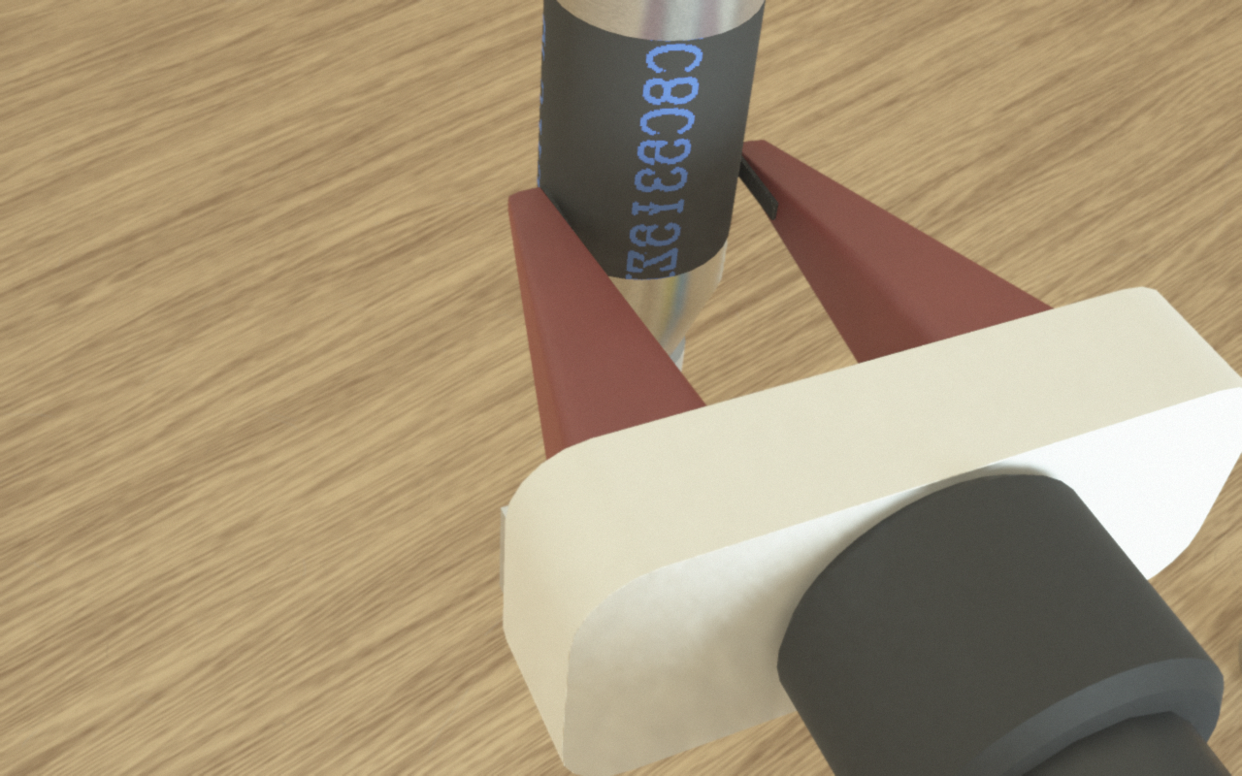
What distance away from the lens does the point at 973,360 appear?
0.250 m

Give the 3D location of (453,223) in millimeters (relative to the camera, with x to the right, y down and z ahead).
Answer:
(-91, -90, 830)

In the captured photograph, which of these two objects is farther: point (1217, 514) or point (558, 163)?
point (1217, 514)

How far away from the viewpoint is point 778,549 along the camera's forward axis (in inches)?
8.89

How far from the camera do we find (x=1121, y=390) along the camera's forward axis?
0.247 meters

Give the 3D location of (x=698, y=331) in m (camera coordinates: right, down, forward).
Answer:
(0.039, -0.029, 0.773)

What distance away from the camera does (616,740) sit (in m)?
0.247

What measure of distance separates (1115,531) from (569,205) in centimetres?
12.3

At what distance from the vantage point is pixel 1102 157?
87.1cm

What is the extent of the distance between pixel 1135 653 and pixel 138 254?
2.275 feet

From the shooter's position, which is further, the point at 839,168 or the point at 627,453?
the point at 839,168

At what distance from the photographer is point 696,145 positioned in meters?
0.295

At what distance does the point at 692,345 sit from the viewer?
766 mm

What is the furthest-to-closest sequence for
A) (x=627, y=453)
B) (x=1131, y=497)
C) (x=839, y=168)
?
(x=839, y=168)
(x=1131, y=497)
(x=627, y=453)

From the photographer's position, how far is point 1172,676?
212 mm

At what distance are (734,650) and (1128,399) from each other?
0.076 meters

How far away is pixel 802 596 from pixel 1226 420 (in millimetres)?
81
